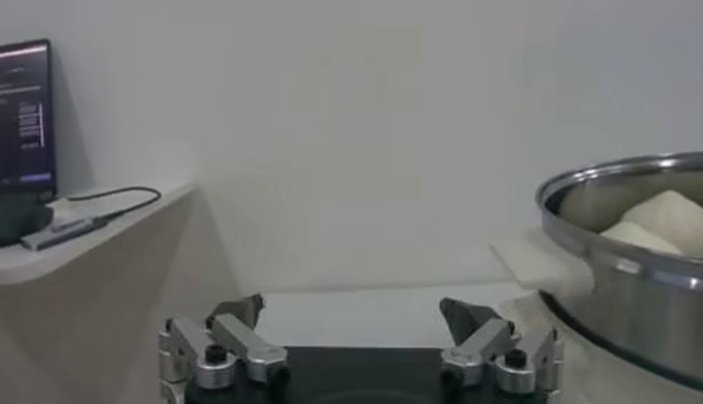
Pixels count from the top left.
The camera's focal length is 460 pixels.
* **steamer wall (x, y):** (666, 310)
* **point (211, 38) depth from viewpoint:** 0.672 m.
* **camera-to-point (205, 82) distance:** 0.687 m.
